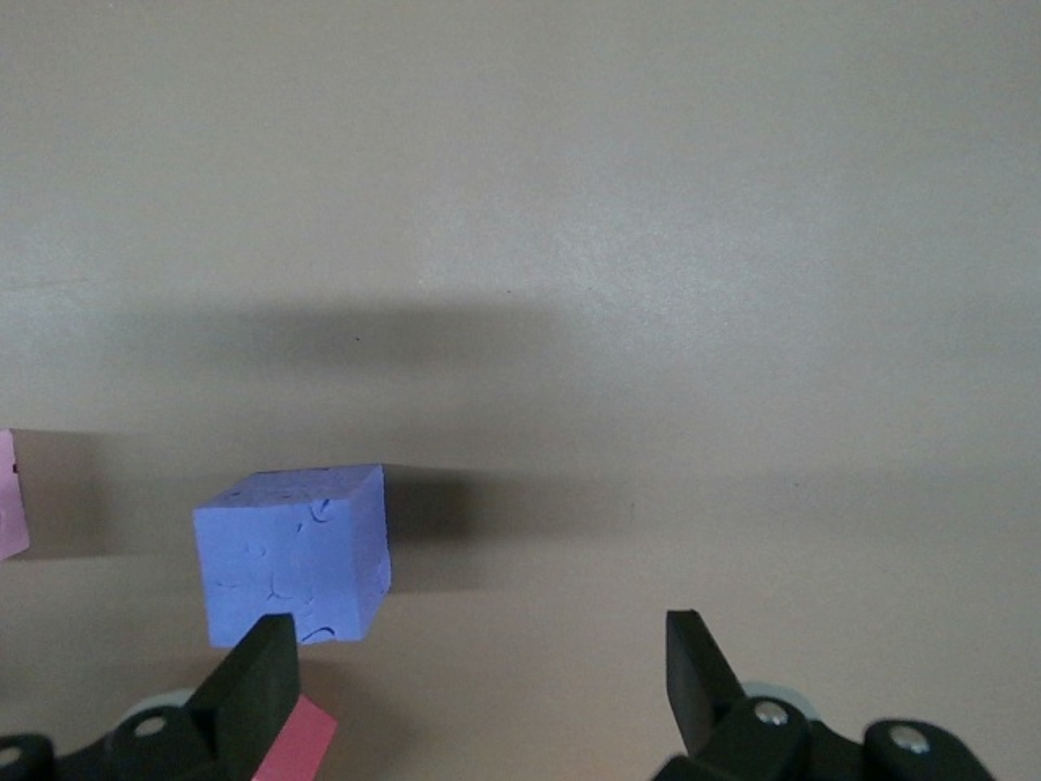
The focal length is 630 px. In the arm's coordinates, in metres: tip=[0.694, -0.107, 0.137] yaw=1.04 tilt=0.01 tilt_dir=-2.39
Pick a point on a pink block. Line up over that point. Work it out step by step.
Pink block: at (298, 749)
Going straight down, the gripper lands at: (500, 482)
Offset right in the image ≈ -0.095 m
Offset up in the image ≈ -0.117 m
Image right, in the arm's axes = (cos(yaw), sin(yaw)) = (cos(1.04), sin(1.04)) = (0.506, 0.862)
Image up, in the arm's axes = (-sin(yaw), cos(yaw)) = (-0.862, 0.506)
Move = offset right × image right + offset up × image up = -0.095 × (0.506, 0.862) + (-0.117) × (-0.862, 0.506) = (0.053, -0.141) m
New position = tip + move = (0.694, -0.107) + (0.053, -0.141) = (0.747, -0.248) m
Length of the move = √(0.053² + (-0.141)²) = 0.151 m
Already lined up (within 0.02 m)? 0.151 ≥ 0.02, so no
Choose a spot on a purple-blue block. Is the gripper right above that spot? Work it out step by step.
Purple-blue block: at (290, 541)
Going straight down, the gripper lands at: (500, 482)
Offset right in the image ≈ -0.081 m
Offset up in the image ≈ -0.007 m
Image right, in the arm's axes = (cos(yaw), sin(yaw)) = (cos(1.04), sin(1.04)) = (0.506, 0.862)
Image up, in the arm's axes = (-sin(yaw), cos(yaw)) = (-0.862, 0.506)
Move = offset right × image right + offset up × image up = -0.081 × (0.506, 0.862) + (-0.007) × (-0.862, 0.506) = (-0.035, -0.073) m
New position = tip + move = (0.694, -0.107) + (-0.035, -0.073) = (0.659, -0.180) m
Length of the move = √((-0.035)² + (-0.073)²) = 0.081 m
Lined up (within 0.02 m)? 0.081 ≥ 0.02, so no
